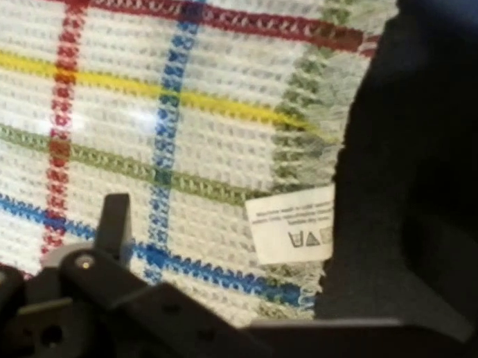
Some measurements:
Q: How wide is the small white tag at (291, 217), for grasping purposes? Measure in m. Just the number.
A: 0.026
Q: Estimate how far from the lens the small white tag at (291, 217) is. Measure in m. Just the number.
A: 0.162
